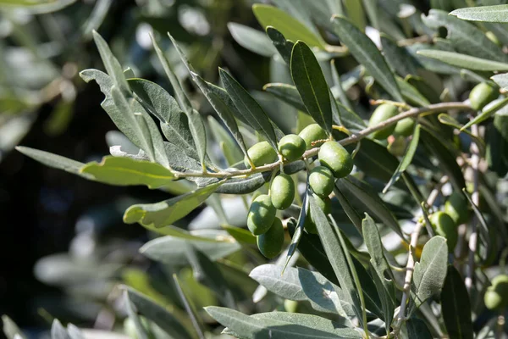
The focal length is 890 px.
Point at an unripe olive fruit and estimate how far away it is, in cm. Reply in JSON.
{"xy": [261, 214], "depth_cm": 40.7}
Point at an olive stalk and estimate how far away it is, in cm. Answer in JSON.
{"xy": [344, 142], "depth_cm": 45.9}
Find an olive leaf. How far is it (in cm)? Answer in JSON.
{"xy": [311, 85], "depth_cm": 44.6}
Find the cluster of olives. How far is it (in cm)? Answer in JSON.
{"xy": [285, 183], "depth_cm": 40.9}
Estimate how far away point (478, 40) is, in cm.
49.9
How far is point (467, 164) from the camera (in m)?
0.541
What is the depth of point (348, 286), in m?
0.416
